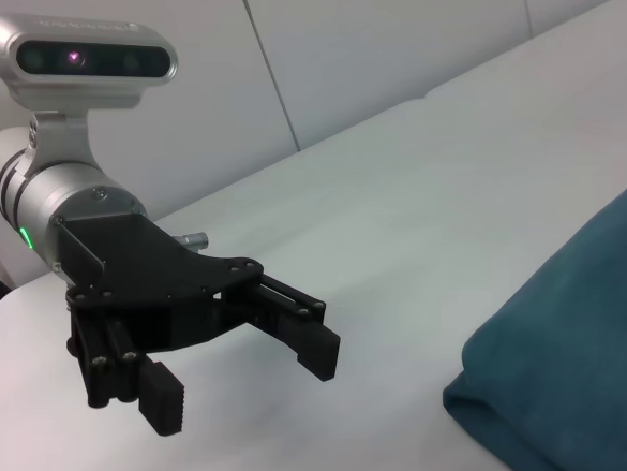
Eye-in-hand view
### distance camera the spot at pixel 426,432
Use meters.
around 0.356 m

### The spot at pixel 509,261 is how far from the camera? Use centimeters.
around 47.2 cm

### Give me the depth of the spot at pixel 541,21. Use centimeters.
around 96.7 cm

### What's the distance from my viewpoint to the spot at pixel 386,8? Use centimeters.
around 86.8 cm

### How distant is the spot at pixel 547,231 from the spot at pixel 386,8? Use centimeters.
around 48.8 cm

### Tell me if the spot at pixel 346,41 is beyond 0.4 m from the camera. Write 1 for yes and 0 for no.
1

